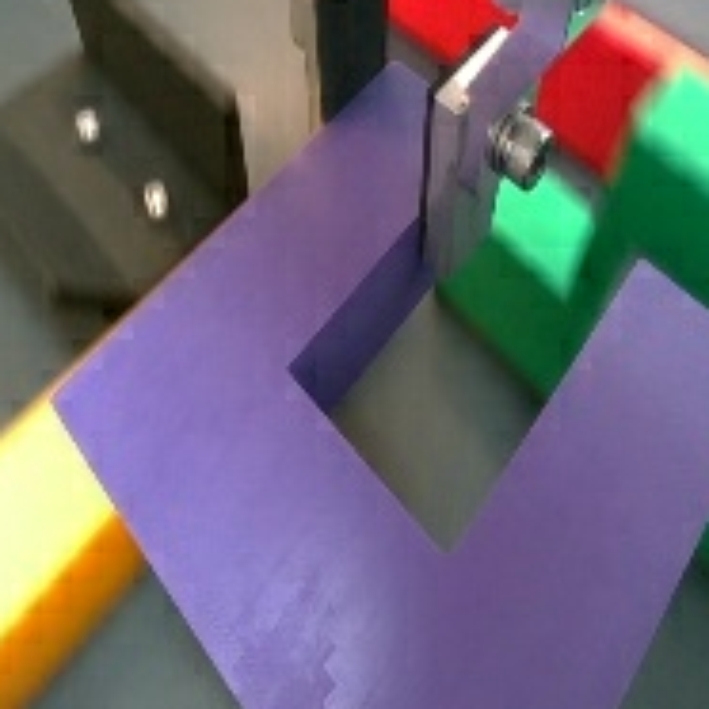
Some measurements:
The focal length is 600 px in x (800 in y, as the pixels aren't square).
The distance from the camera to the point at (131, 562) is 0.19 meters.
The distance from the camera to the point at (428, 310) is 0.25 meters.
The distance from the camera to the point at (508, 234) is 0.20 meters.
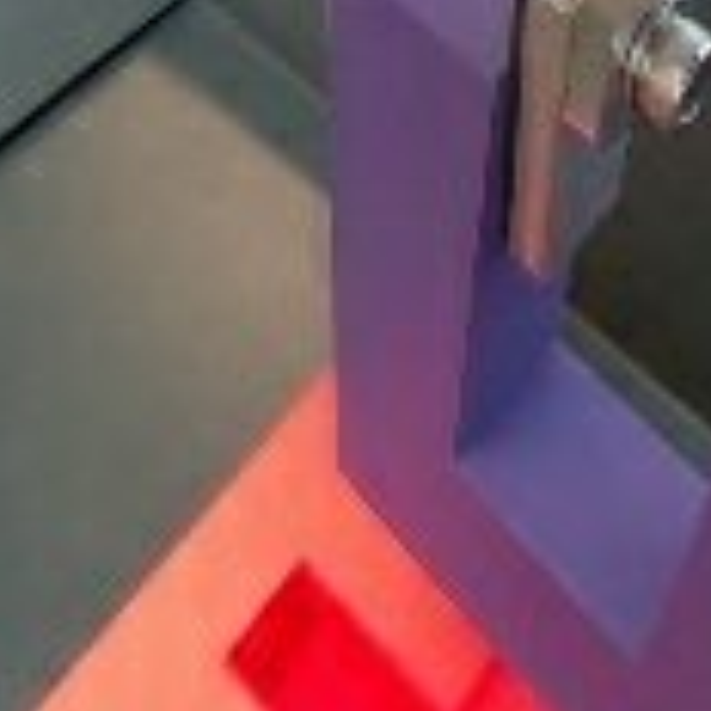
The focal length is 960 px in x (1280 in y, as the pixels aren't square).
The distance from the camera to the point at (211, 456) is 0.39 meters.
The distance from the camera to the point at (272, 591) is 0.30 meters.
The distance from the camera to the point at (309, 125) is 0.47 meters.
